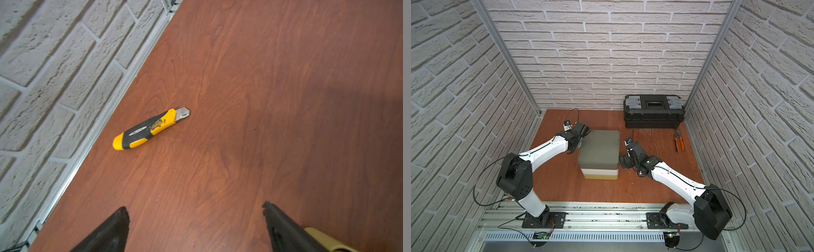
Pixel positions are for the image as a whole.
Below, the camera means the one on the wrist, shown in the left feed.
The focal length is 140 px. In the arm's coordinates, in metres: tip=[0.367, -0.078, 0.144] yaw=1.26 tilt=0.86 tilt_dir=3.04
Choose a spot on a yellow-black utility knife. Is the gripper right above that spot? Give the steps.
Yellow-black utility knife: pixel (150, 129)
Spot straight below the gripper: (218, 197)
Gap right in the image ≈ -0.121 m
Gap up in the image ≈ 0.110 m
Image right, in the arm's axes = (cos(yaw), sin(yaw)) = (cos(1.26), sin(1.26)) = (0.306, 0.952)
Image up, in the arm's axes = (-sin(yaw), cos(yaw)) = (-0.952, 0.306)
Move = gap right × image right + gap up × image up = -0.121 × (0.306, 0.952) + 0.110 × (-0.952, 0.306) = (-0.142, -0.082) m
Target = tip + move = (0.367, -0.078) + (-0.142, -0.082) = (0.225, -0.160) m
Distance to move = √((-0.142)² + (-0.082)²) = 0.164 m
Lined up (within 0.02 m)? 0.164 ≥ 0.02, so no
